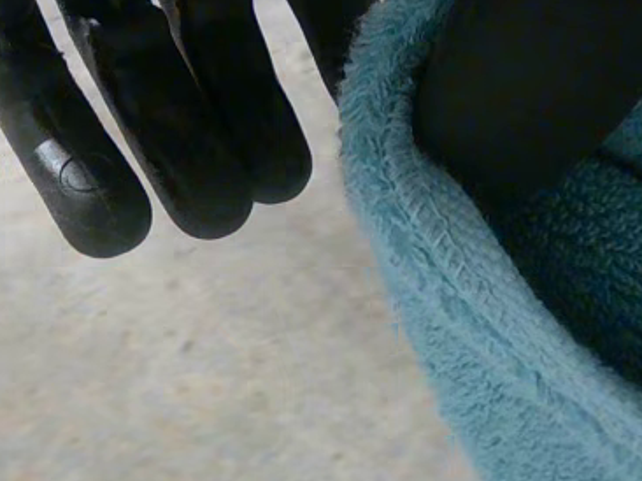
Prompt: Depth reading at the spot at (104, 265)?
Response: 26.2 in

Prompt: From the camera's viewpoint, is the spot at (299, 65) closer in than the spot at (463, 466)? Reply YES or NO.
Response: NO

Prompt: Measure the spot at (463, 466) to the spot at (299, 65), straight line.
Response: 17.1 in

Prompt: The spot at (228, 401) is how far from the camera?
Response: 24.8 in

